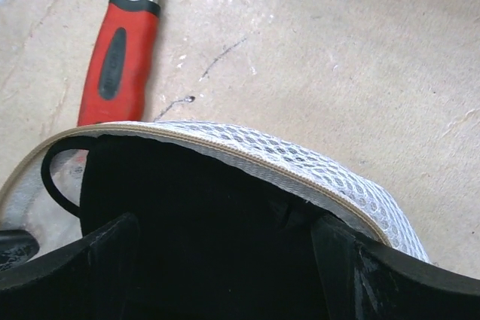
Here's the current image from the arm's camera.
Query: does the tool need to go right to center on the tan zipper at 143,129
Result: nope
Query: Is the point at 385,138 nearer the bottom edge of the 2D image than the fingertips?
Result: nope
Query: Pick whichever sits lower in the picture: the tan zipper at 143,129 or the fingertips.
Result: the fingertips
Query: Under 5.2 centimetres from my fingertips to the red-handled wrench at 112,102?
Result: nope
